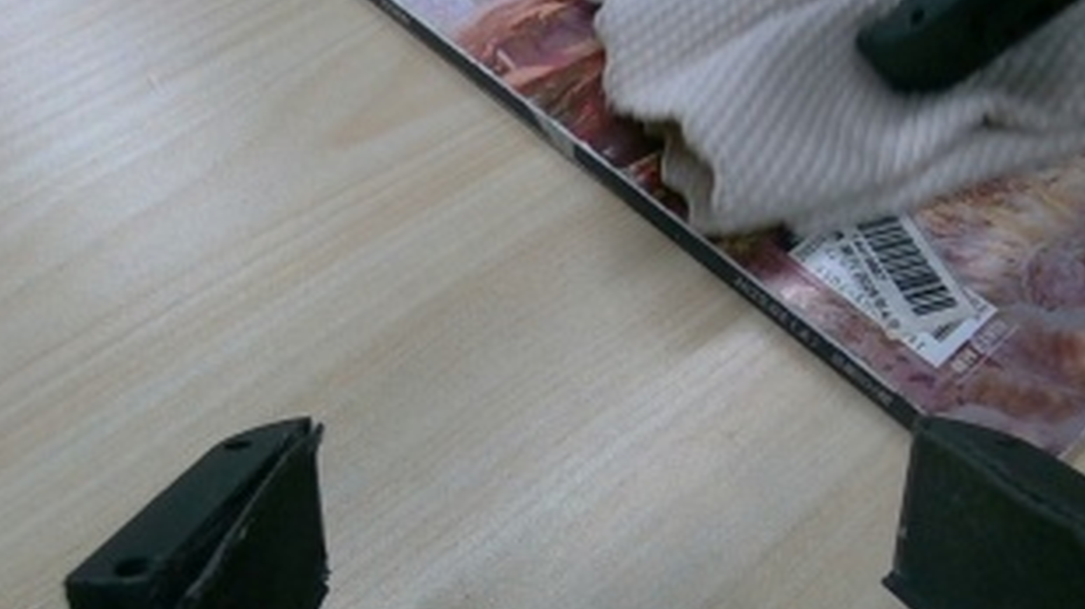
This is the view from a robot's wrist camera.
**Question:** What is the true length of the white barcode sticker at (876, 260), not its size in pixels? Round it.
**Answer:** ~3 cm

**Question:** Please compute the straight-line distance between the white barcode sticker at (876, 260) and the white cloth at (806, 148). Round it.
**Answer:** ~3 cm

